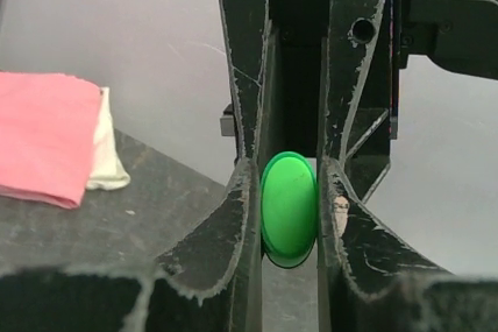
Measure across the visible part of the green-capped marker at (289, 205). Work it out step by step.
Actual size ≈ 2.8 cm
Edge pixels: (289, 152), (289, 267)
Apparent size = 267 − 152 = 115 px
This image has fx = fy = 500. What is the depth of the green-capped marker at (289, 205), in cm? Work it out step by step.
Distance from the camera = focal length × actual size / apparent size = 500 × 2.8 / 115 = 12.2 cm
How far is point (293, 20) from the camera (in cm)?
18.3
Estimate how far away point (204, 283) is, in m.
0.066
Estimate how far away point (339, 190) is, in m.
0.114
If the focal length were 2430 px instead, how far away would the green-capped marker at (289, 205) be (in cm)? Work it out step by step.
Distance from the camera = focal length × actual size / apparent size = 2430 × 2.8 / 115 = 59.2 cm
